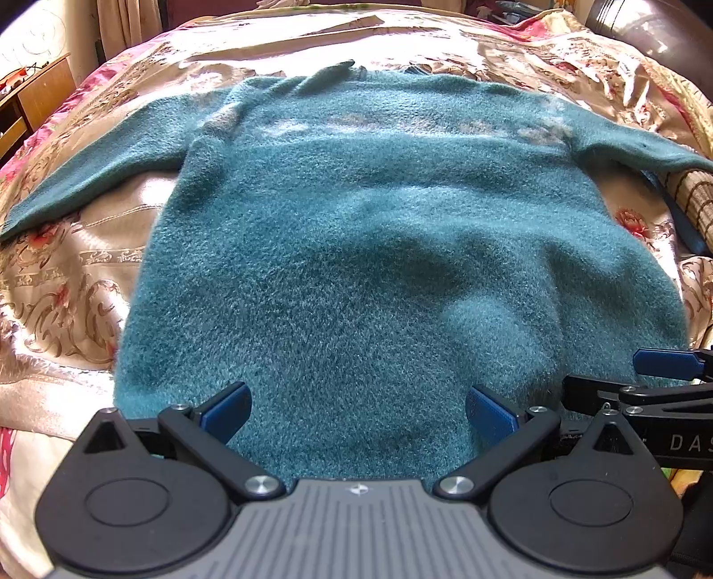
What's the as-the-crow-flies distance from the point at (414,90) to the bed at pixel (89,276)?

0.419 metres

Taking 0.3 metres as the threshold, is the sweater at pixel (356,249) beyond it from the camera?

No

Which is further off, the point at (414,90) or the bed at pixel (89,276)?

The point at (414,90)

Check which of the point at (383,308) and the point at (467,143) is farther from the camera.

The point at (467,143)

